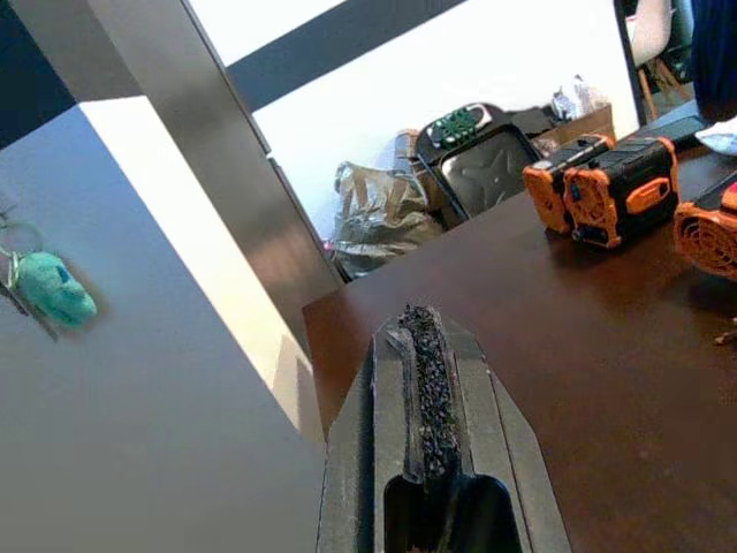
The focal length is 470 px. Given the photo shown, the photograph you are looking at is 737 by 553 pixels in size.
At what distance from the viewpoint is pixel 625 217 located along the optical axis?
0.408m

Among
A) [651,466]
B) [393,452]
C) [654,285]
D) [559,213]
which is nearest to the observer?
[393,452]

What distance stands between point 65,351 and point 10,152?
0.232 m

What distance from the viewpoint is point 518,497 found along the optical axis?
67 millimetres

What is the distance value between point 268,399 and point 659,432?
433 mm

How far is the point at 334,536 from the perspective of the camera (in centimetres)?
6.3

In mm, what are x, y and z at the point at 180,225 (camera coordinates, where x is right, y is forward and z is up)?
(-226, 557, 54)

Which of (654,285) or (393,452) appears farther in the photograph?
(654,285)

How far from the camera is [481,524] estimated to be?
71mm

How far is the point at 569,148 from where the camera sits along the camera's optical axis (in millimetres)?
488

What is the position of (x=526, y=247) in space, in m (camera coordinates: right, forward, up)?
(0.178, 0.524, 0.026)

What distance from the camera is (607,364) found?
32.8 cm

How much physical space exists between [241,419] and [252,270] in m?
0.247

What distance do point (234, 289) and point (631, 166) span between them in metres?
0.483

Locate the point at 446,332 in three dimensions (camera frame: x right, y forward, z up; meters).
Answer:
(0.016, 0.096, -0.013)

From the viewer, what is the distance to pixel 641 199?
15.87 inches

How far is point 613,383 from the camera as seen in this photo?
313 mm

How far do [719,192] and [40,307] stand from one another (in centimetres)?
64.7

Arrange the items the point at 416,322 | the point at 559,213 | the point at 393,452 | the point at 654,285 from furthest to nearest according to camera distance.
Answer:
the point at 559,213 → the point at 654,285 → the point at 416,322 → the point at 393,452

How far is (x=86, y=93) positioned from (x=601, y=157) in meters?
0.513

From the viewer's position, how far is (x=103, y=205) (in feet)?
1.619

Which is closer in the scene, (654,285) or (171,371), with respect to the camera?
(654,285)
